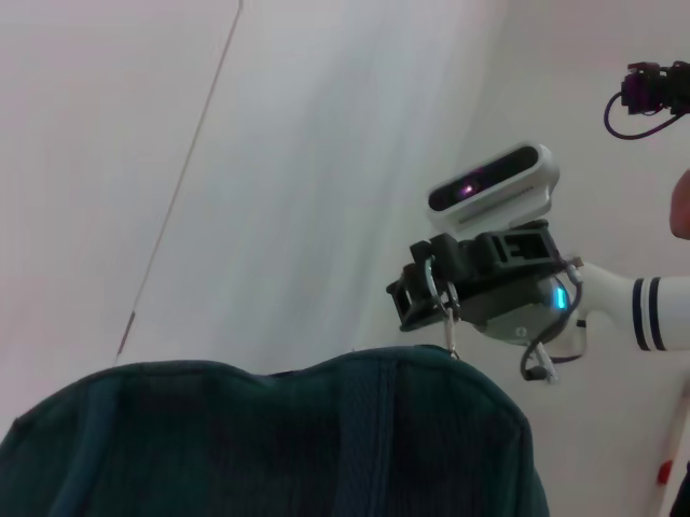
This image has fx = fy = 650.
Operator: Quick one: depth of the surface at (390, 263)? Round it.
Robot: Approximately 1.5 metres.
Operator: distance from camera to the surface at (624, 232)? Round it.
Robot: 1.6 metres.
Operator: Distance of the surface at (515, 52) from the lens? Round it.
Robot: That's 1.8 metres.
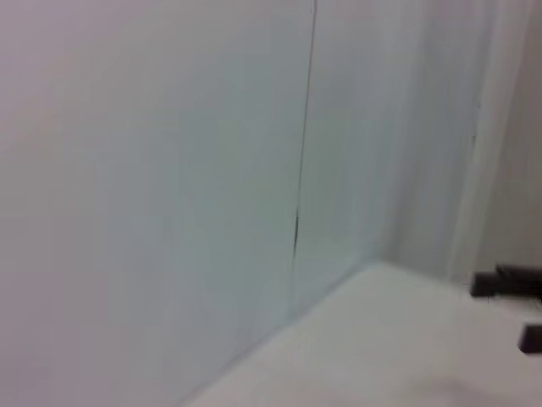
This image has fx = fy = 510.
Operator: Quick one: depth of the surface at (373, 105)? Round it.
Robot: Approximately 0.7 metres.
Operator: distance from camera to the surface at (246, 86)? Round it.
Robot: 0.5 metres.
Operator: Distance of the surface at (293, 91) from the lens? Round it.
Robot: That's 0.6 metres.
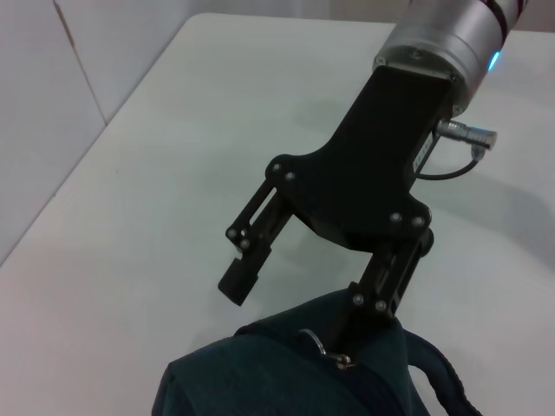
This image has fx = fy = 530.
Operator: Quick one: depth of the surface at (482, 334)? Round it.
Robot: Approximately 0.4 metres.
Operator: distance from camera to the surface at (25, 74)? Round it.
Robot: 0.5 metres.
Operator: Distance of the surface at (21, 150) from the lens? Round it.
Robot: That's 0.5 metres.
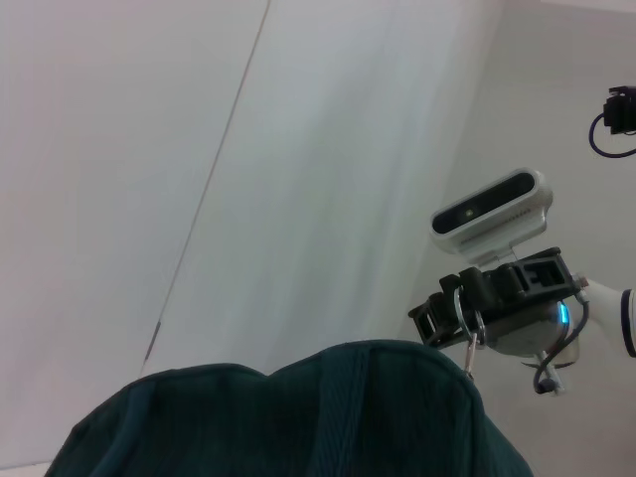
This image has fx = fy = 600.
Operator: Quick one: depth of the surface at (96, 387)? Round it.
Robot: Approximately 0.6 metres.
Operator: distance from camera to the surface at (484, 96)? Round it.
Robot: 1.8 metres.
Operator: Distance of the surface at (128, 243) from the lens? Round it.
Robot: That's 0.6 metres.
